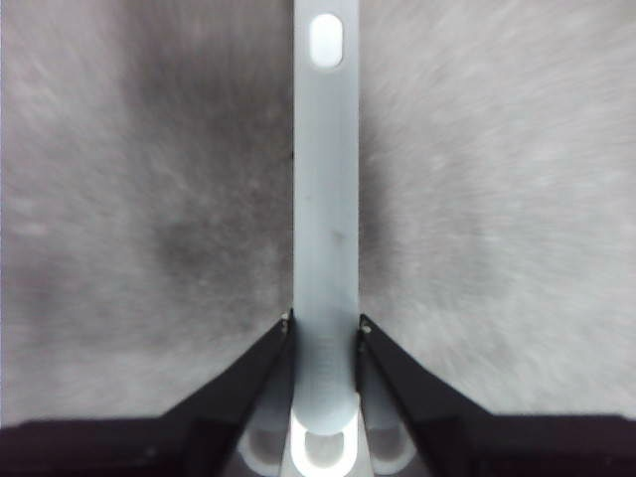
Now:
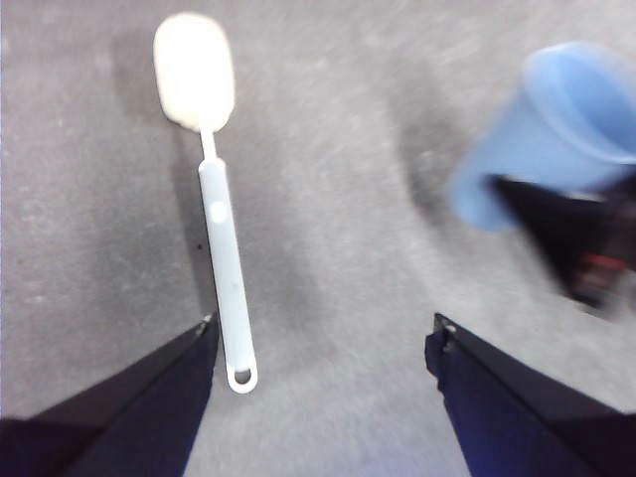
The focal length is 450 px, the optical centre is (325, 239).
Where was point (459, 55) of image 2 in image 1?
out of view
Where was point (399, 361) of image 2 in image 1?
[608, 371]
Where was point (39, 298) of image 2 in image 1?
[36, 228]
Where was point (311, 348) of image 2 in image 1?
[466, 341]
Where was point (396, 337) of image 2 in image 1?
[606, 331]
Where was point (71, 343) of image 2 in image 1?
[87, 306]
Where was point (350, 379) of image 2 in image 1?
[526, 396]
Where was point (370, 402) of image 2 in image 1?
hidden
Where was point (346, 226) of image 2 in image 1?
[539, 131]
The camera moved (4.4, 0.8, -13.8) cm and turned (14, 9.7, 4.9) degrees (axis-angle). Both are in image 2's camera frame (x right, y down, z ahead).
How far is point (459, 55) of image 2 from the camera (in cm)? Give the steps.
Match in image 1: out of view, so can't triangulate
Estimated depth ≈ 51.0 cm
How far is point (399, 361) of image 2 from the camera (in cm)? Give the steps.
Match in image 1: (608, 371)
Lens distortion: small
Corrected for the turn = (608, 371) rotated by (-14, -9.7, -4.9) degrees = (547, 460)
Parallax in x = 547 - 399 = 148 px
Pixels from centre = 547 - 325 = 222 px
Depth = (focal length · move right - pixels from centre · move ahead) / parallax = (450 · 4.4 - 222 · (-13.8)) / 148 = (1980 - (-3063.6)) / 148 = 5043.6 / 148 = 34.1 cm
